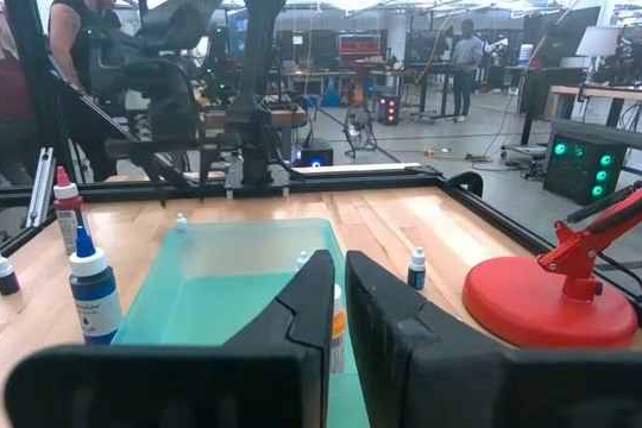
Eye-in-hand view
Q1. If the camera pans right, does the tall blue bottle at (x=93, y=279) leave the frame later or earlier than whatever is at the centre right now?
A1. Earlier

Q2. In a right-to-left scan of the image, is the tall blue bottle at (x=93, y=279) met after or before the midpoint?
A2. After

